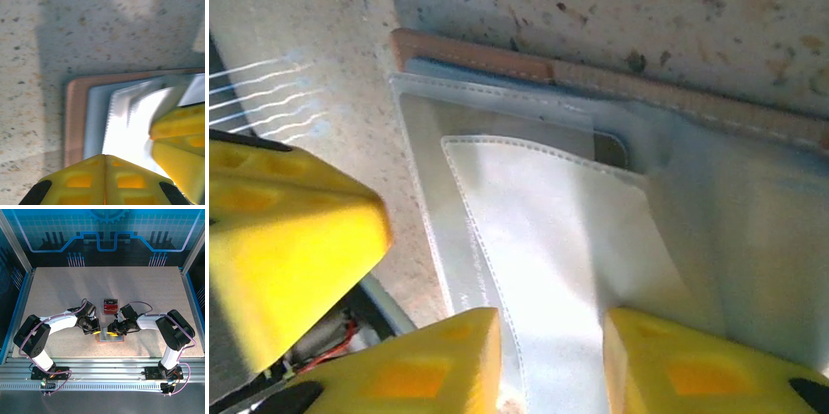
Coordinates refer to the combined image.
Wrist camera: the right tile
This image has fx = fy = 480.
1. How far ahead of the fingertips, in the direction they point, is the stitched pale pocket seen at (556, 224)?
~0.6 cm
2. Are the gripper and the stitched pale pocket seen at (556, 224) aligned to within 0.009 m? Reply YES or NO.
NO
